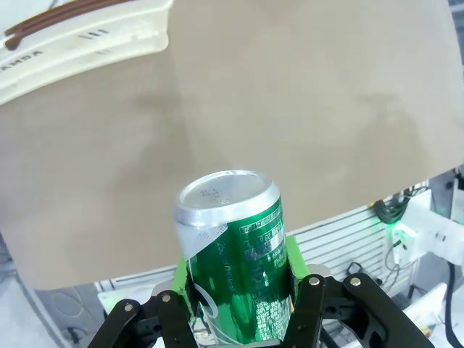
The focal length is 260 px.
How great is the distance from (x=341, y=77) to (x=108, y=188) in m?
0.478

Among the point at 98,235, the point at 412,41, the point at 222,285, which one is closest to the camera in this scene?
the point at 222,285

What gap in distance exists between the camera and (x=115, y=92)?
34.3cm

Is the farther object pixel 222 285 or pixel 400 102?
pixel 400 102

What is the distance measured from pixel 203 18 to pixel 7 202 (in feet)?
1.397

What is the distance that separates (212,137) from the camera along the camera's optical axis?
410mm

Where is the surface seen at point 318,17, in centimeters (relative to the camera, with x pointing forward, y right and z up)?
(43.1, 18.1, 32.1)

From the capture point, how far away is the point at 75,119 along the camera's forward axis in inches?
12.96

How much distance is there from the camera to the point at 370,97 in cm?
51.0

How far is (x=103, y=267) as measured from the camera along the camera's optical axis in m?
0.380

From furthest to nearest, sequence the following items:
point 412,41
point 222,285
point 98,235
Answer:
point 412,41 → point 98,235 → point 222,285

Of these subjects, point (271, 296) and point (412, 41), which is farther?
point (412, 41)

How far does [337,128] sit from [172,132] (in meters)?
0.322

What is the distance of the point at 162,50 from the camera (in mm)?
350

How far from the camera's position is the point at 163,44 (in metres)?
0.344

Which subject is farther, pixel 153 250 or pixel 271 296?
pixel 153 250

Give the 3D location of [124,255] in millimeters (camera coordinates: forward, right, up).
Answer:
(390, -166, -122)

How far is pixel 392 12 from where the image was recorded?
0.483 m

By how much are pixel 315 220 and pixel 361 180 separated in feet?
0.489

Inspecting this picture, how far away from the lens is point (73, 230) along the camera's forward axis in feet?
1.159

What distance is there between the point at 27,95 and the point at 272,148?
408mm

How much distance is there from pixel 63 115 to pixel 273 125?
34.0 cm

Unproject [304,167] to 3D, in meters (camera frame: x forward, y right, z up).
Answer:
(0.480, 0.144, 0.022)
